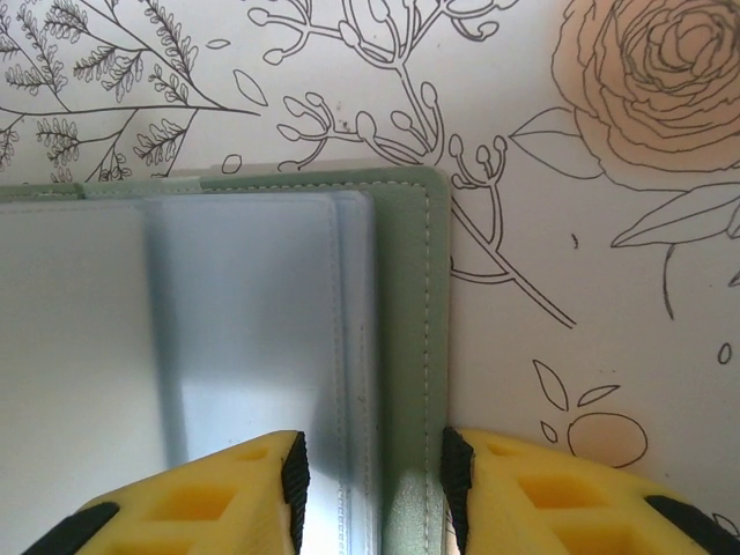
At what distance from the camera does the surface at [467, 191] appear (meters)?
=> approx. 0.082 m
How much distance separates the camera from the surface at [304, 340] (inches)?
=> approx. 3.8 in
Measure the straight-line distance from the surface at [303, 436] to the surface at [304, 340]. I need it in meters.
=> approx. 0.019 m
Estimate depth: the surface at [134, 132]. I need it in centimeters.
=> approx. 11.5 cm
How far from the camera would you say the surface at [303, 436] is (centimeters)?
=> approx. 9.1 cm
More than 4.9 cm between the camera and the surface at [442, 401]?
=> yes
